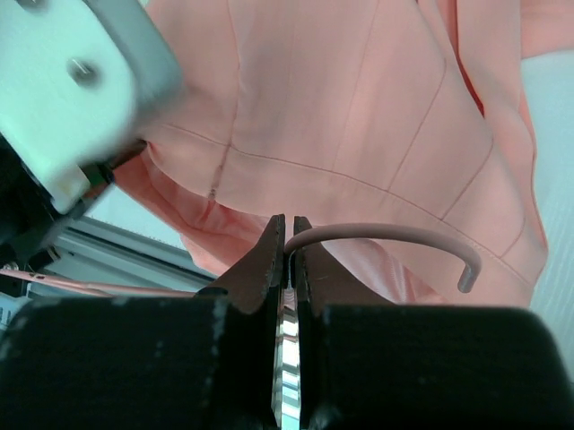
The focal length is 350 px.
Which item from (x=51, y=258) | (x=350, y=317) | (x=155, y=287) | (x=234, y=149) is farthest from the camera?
(x=155, y=287)

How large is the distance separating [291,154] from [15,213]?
144 mm

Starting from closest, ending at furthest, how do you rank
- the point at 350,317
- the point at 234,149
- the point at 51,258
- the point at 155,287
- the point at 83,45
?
the point at 350,317, the point at 83,45, the point at 51,258, the point at 234,149, the point at 155,287

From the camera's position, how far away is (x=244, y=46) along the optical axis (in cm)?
20.5

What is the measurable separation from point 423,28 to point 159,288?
0.306m

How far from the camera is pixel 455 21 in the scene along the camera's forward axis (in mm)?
207

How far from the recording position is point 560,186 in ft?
0.823

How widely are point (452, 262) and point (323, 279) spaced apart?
0.164 meters

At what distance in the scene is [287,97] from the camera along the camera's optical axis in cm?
21.0

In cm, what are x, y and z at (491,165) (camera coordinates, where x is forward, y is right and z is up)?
(19.1, 11.1, 2.9)

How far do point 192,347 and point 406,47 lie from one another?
0.205m

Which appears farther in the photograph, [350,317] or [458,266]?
[458,266]

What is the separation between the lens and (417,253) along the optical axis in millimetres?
224

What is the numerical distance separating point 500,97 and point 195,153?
193mm

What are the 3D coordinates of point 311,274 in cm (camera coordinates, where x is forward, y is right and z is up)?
(8.2, 0.5, -1.3)

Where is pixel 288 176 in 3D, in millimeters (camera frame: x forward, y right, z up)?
(228, -2, 26)

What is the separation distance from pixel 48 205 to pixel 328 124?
0.148 metres

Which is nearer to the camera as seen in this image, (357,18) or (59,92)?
(59,92)

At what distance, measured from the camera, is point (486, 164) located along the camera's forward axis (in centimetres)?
19.2

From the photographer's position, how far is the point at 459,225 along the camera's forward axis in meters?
0.198

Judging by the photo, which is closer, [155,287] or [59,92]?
[59,92]

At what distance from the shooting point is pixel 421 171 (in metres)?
0.201

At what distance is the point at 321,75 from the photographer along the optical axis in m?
0.202
